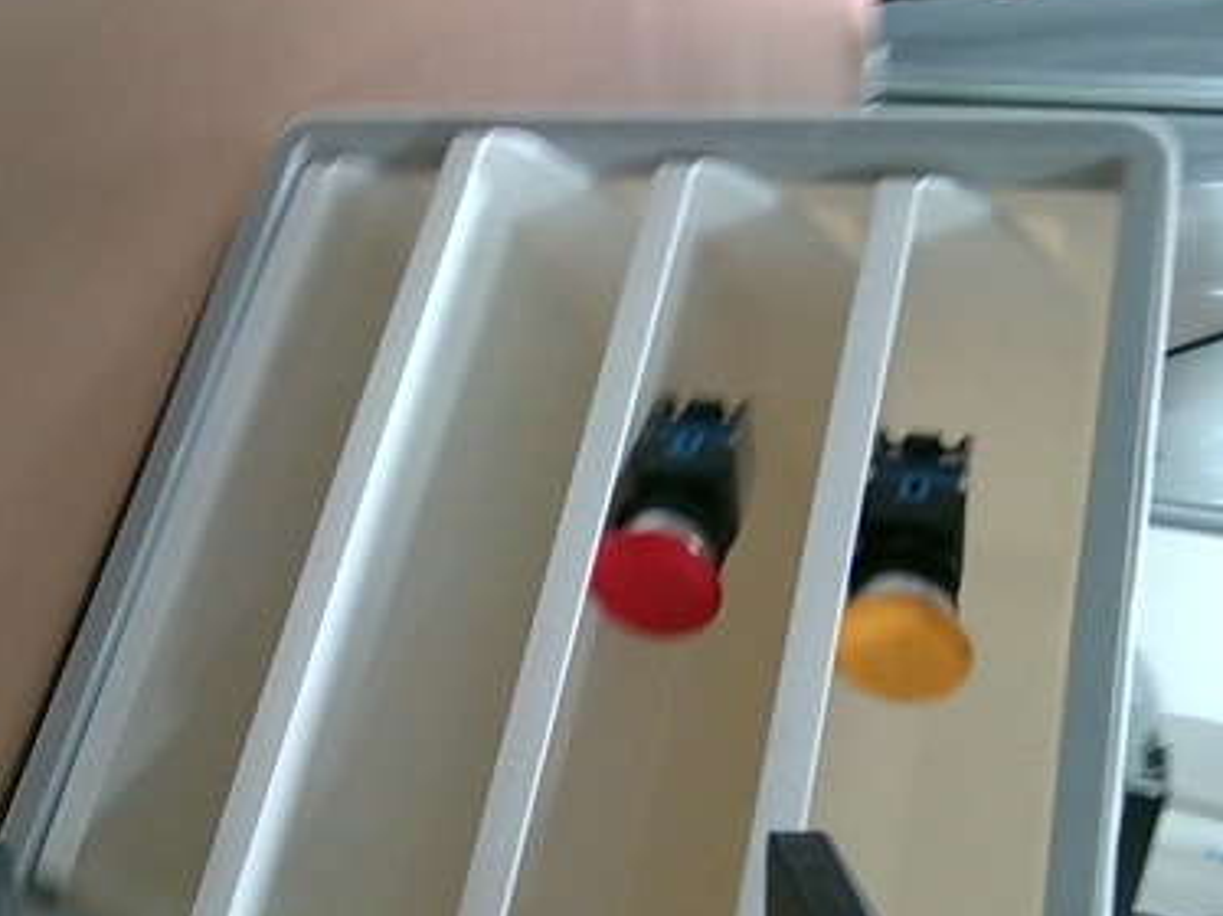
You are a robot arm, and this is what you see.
- How wide does the red-capped button measure? Reply in plain English.
- It's about 3.5 centimeters across.
